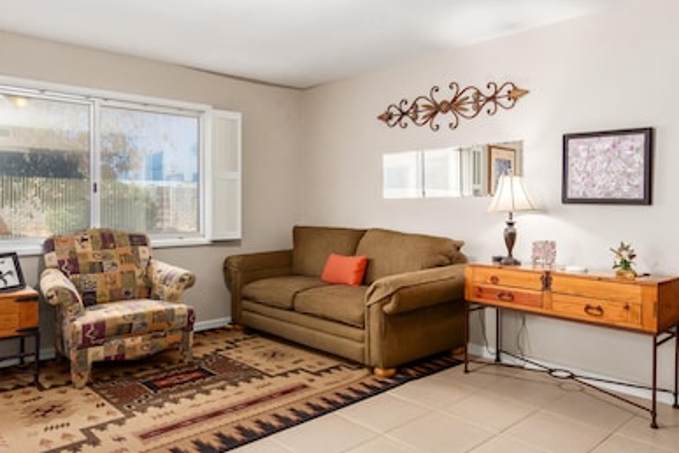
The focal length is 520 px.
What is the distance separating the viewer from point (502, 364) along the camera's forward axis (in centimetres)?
390

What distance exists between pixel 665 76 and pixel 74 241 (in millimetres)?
4377

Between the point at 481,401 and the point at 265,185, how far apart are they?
11.1ft

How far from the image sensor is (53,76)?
441cm

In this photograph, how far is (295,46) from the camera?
14.2ft

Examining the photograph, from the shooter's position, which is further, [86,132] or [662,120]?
[86,132]

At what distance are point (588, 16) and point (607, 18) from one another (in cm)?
14

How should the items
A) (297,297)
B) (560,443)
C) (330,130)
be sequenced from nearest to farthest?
1. (560,443)
2. (297,297)
3. (330,130)

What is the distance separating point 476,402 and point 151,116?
149 inches

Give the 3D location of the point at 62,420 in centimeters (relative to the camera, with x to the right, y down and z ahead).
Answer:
(-151, 106, 313)

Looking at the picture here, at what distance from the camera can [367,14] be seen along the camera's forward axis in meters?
3.55

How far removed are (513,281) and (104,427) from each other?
252cm

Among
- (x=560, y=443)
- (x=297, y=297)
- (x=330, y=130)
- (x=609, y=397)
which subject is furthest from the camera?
(x=330, y=130)

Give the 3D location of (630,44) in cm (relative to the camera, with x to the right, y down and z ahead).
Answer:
(188, -117, 313)

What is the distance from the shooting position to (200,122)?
5258 mm

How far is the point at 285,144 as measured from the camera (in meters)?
5.86

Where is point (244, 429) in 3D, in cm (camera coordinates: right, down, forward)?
(-49, 107, 290)

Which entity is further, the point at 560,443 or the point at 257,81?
the point at 257,81

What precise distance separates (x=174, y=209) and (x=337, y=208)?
1.58 m

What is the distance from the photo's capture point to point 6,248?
4297 millimetres

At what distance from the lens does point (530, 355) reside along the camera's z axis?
3792mm

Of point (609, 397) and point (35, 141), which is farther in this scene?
point (35, 141)

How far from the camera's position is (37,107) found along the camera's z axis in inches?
175
